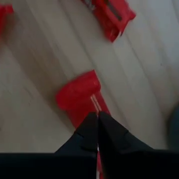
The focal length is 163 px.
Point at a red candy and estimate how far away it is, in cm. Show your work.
Position in the image: (78, 94)
Edge pixels: (61, 108), (100, 92)
Size in pixels = sqrt((100 - 61)^2 + (108 - 92)^2) = 42 px
True size ≈ 3.2 cm
Depth = focal length * true size / size in pixels = 163 * 3.2 / 42 = 12.4 cm
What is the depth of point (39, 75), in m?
0.120
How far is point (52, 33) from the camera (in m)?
0.119
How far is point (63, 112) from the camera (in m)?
0.128
